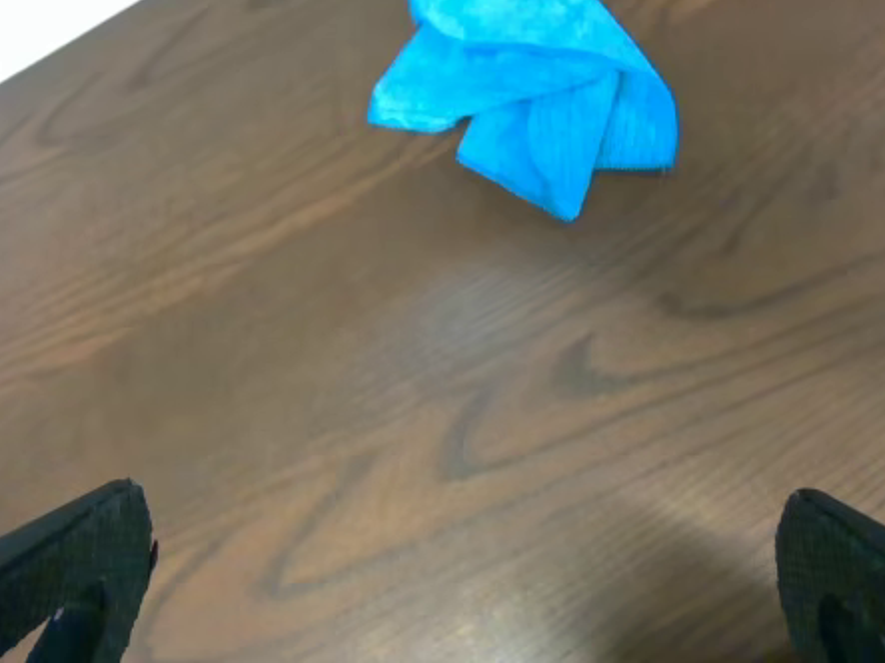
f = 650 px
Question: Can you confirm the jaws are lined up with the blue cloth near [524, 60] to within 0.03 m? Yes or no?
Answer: No

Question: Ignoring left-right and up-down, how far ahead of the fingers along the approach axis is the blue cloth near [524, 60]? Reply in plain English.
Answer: Depth-wise, along the approach, the blue cloth near [524, 60] lies in front of the fingers by 0.431 m.

